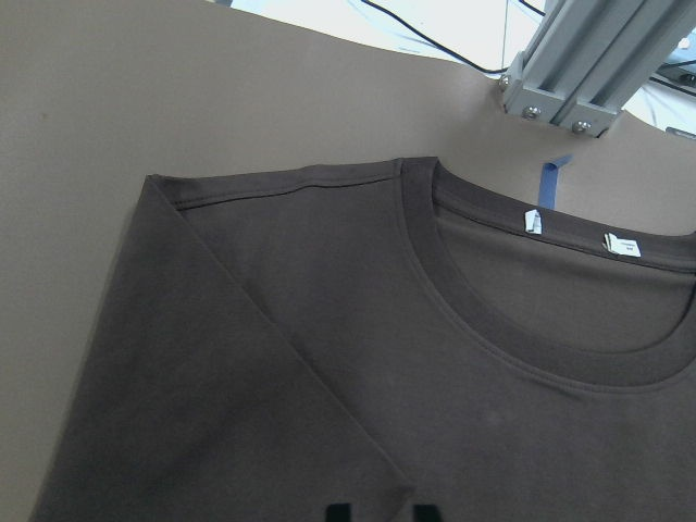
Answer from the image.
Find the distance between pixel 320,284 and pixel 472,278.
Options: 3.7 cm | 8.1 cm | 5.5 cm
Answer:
8.1 cm
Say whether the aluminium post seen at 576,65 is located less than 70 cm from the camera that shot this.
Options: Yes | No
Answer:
Yes
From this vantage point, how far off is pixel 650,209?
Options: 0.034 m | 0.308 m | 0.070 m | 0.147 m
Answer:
0.308 m
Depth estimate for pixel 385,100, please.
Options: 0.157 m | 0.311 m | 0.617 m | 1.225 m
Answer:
0.311 m
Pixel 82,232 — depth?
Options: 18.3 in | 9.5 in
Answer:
9.5 in
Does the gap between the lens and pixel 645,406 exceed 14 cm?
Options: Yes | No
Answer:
Yes
